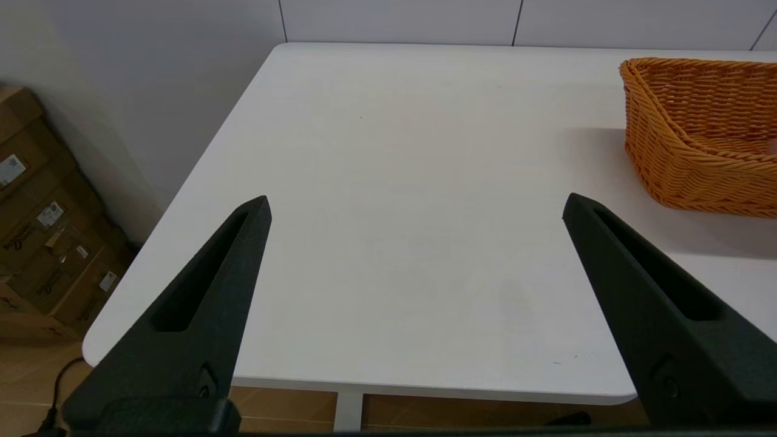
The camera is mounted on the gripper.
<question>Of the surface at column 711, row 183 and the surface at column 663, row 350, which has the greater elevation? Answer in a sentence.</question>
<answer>It's the surface at column 663, row 350.</answer>
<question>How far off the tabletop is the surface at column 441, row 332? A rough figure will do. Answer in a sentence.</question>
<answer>It's 0 mm up.</answer>
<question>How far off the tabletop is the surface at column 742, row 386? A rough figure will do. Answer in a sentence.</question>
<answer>Its height is 208 mm.</answer>
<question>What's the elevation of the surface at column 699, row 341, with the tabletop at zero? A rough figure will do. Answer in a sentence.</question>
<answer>It's 206 mm up.</answer>
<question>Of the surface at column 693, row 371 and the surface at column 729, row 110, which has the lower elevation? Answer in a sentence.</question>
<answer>The surface at column 729, row 110 is lower.</answer>
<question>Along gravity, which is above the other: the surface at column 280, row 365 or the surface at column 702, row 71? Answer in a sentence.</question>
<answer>It's the surface at column 702, row 71.</answer>
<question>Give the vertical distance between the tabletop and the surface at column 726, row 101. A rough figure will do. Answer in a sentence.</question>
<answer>It's 53 mm up.</answer>
